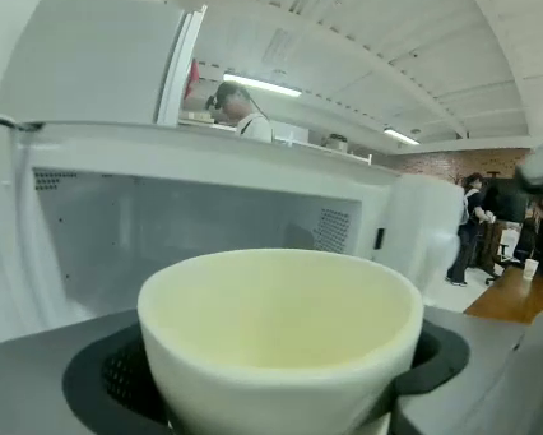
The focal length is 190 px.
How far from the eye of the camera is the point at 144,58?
0.35m

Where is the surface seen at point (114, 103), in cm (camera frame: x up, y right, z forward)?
(26.8, -38.7, 35.1)

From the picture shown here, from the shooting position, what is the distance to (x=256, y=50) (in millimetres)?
2186

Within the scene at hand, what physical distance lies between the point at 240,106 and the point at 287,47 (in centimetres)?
190.1

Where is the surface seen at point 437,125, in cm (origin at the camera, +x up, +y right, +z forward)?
(195.9, 360.7, 307.7)

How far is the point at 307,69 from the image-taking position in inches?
98.32

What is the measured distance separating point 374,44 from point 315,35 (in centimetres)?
76.6

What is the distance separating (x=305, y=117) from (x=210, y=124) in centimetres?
202.9

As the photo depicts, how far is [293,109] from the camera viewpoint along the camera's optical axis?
11.809ft

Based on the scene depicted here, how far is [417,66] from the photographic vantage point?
176.9cm

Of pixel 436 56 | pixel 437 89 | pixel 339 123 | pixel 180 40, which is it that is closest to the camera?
pixel 180 40

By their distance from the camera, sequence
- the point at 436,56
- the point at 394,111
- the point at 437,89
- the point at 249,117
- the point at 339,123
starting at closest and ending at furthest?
the point at 249,117
the point at 436,56
the point at 437,89
the point at 394,111
the point at 339,123

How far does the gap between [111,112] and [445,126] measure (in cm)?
523.5

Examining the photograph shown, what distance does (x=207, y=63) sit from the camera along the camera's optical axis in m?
2.58

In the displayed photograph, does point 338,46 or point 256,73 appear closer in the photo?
point 338,46

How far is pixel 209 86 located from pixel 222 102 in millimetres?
2623

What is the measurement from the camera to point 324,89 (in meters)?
3.03

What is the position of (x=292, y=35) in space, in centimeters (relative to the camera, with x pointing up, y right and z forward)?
(224.6, 23.6, 179.2)

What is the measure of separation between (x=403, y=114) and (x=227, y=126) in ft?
11.47

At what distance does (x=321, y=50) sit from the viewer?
1991mm

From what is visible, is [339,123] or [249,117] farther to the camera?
[339,123]

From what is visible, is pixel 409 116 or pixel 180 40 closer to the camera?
pixel 180 40

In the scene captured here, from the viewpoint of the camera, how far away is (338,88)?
2877 millimetres
